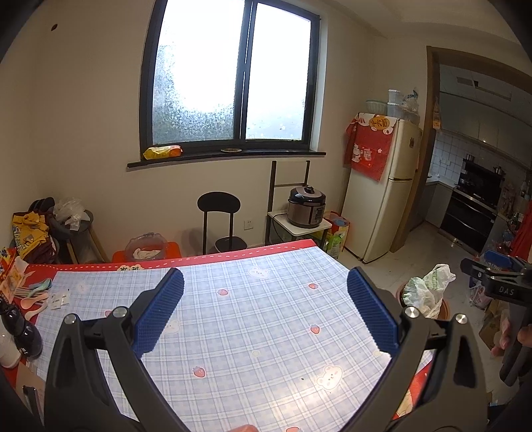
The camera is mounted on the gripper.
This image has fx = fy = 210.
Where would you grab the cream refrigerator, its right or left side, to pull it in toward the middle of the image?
Left.
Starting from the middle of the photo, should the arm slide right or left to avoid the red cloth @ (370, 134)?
Left.
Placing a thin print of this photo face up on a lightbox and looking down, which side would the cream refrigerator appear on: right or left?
Right.
